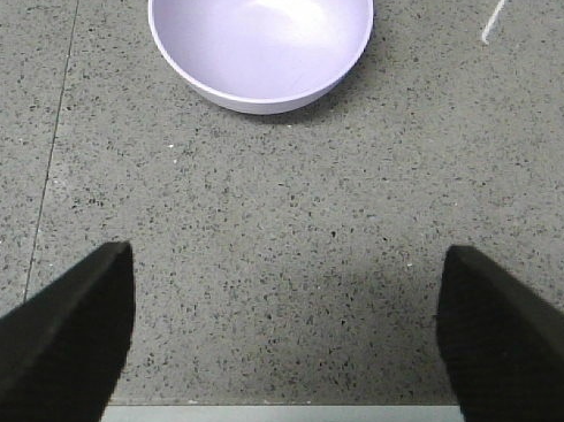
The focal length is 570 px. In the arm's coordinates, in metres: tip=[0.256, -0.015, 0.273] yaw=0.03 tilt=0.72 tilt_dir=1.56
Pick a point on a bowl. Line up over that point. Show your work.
Bowl: at (263, 8)
Going straight down, the gripper lands at: (272, 324)
Gap right in the image ≈ -0.011 m
Gap up in the image ≈ 0.206 m
Image right, in the arm's axes = (cos(yaw), sin(yaw)) = (cos(0.03), sin(0.03)) = (1.000, 0.030)
Image up, in the arm's axes = (-sin(yaw), cos(yaw)) = (-0.030, 1.000)
Move = gap right * image right + gap up * image up = -0.011 * (1.000, 0.030) + 0.206 * (-0.030, 1.000) = (-0.017, 0.206) m
Goal = tip + move = (0.256, -0.015) + (-0.017, 0.206) = (0.239, 0.191) m
Length of the move = sqrt((-0.017)^2 + 0.206^2) = 0.207 m
Lined up already (within 0.02 m)? 0.207 >= 0.02, so no
